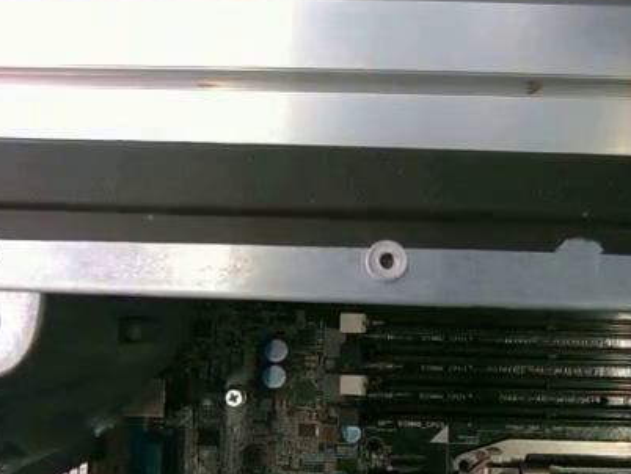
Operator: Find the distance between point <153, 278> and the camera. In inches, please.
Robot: I'd say 3.0 in.
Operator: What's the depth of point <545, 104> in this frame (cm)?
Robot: I'd say 25.0 cm.
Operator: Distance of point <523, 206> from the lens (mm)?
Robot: Approximately 72 mm.
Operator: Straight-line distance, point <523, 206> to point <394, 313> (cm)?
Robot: Around 14.9 cm, point to point.
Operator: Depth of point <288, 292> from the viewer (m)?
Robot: The camera is 0.075 m from point <288, 292>.
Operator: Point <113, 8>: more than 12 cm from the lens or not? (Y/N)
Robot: Y
